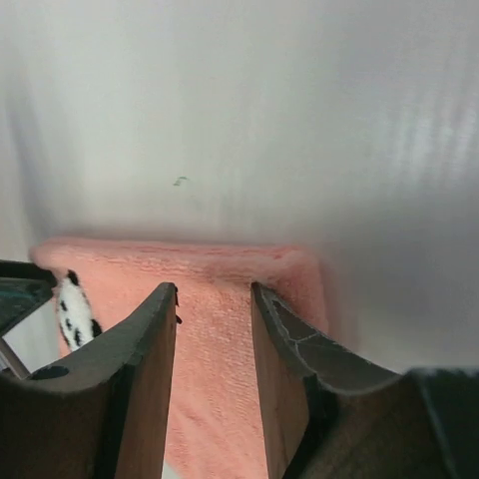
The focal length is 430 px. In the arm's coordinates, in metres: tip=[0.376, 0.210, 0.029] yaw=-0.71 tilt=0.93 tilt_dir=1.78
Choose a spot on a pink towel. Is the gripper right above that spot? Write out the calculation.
Pink towel: at (215, 431)
Where the gripper would land: (228, 282)
Offset right in the image: about -0.010 m
Offset up in the image: about -0.079 m
Image right, in the arm's axes = (cos(yaw), sin(yaw)) = (cos(-0.71), sin(-0.71)) = (0.758, -0.652)
Image up, in the arm's axes = (-sin(yaw), cos(yaw)) = (0.652, 0.758)
Move = offset right * image right + offset up * image up = -0.010 * (0.758, -0.652) + (-0.079) * (0.652, 0.758) = (-0.059, -0.053) m
Goal = tip + move = (0.376, 0.210) + (-0.059, -0.053) = (0.317, 0.157) m
Length of the move = sqrt((-0.059)^2 + (-0.053)^2) = 0.079 m
Lined up (within 0.02 m)? 0.079 >= 0.02, so no
